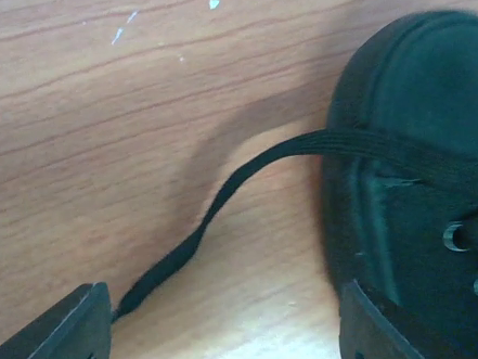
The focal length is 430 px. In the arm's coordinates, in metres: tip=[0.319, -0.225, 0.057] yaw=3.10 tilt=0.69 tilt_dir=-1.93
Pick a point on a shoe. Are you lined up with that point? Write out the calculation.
Shoe: at (438, 79)
Where the gripper would land, going straight down: (192, 292)
Error right in the picture ≈ 0.066 m
Error up in the picture ≈ 0.064 m
Picture right, in the arm's axes = (cos(yaw), sin(yaw)) = (cos(3.10), sin(3.10)) = (-0.999, 0.042)
Picture up, in the arm's axes = (-sin(yaw), cos(yaw)) = (-0.042, -0.999)
Move = error right × picture right + error up × picture up = 0.066 × (-0.999, 0.042) + 0.064 × (-0.042, -0.999) = (-0.069, -0.061) m
New position = tip + move = (0.319, -0.225) + (-0.069, -0.061) = (0.250, -0.286) m
Length of the move = √((-0.069)² + (-0.061)²) = 0.092 m
Lined up (within 0.02 m)? 0.092 ≥ 0.02, so no
